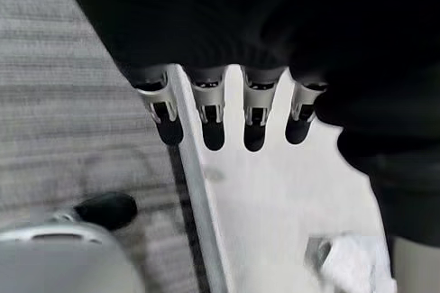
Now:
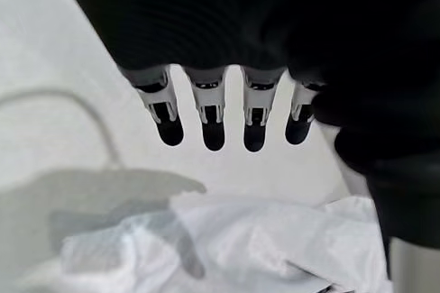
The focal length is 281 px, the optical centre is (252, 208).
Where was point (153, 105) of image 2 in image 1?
on the gripper
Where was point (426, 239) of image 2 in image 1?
on the gripper
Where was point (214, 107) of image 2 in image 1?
on the gripper
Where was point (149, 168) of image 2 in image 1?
hidden
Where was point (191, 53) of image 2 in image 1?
on the gripper
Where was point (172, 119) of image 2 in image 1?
on the gripper
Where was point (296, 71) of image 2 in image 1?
on the gripper
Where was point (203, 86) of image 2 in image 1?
on the gripper
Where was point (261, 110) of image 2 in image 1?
on the gripper
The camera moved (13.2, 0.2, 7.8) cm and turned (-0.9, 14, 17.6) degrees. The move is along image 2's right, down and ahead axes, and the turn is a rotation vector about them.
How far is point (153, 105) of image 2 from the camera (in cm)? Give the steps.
Match in image 1: it moves with the camera, so can't triangulate
Depth by eye ~ 13.1 cm
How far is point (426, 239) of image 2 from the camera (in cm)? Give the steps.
Match in image 1: it moves with the camera, so can't triangulate
Depth by eye ~ 6.6 cm
